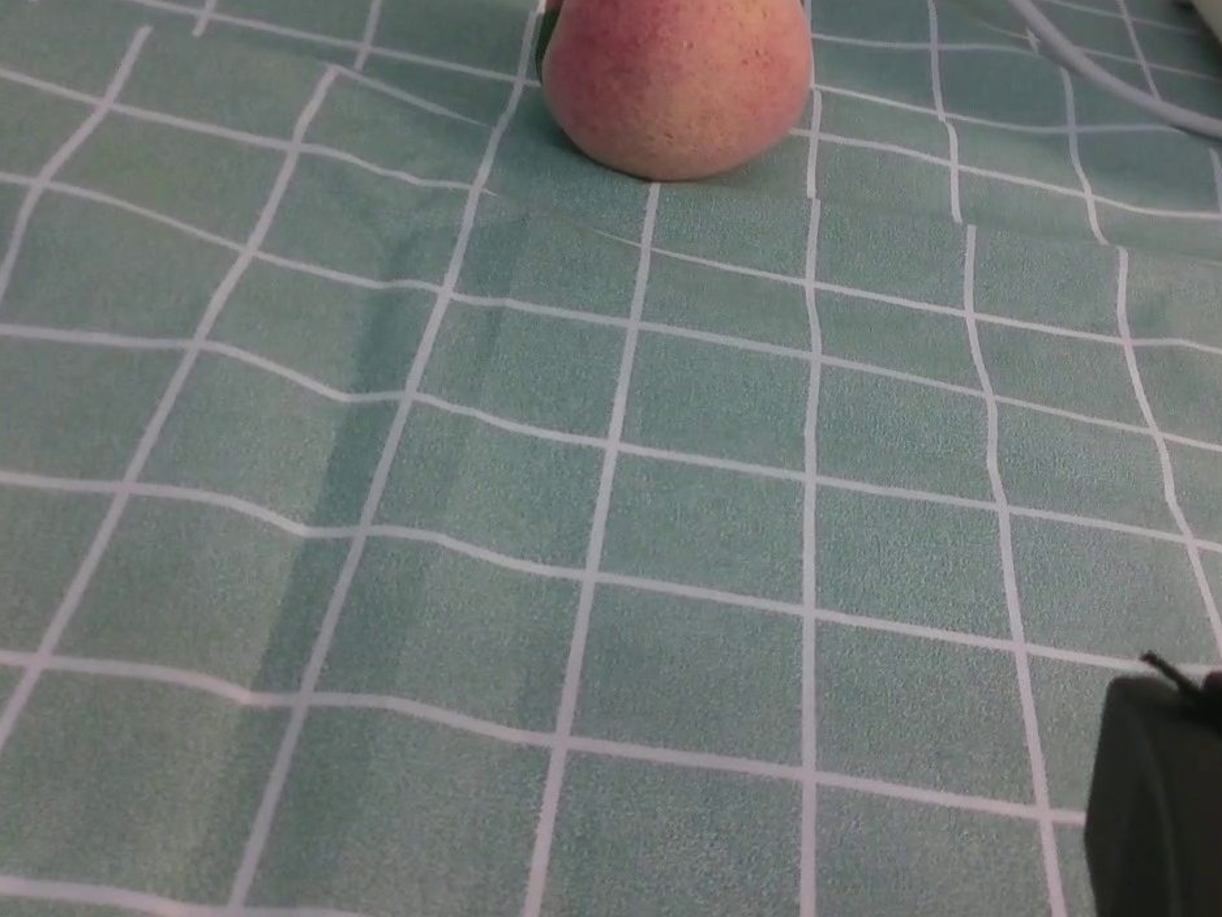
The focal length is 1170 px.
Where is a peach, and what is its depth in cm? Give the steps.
Position in the image: (676, 72)
Edge pixels: (541, 79), (811, 79)
Size in the image = 811 - 541 = 270 px
True size: about 7.5 cm
Distance from the camera = focal length * true size / size in the image = 1170 * 7.5 / 270 = 32.5 cm
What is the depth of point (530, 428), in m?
0.26
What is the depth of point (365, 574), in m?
0.23
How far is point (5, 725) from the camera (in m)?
0.19
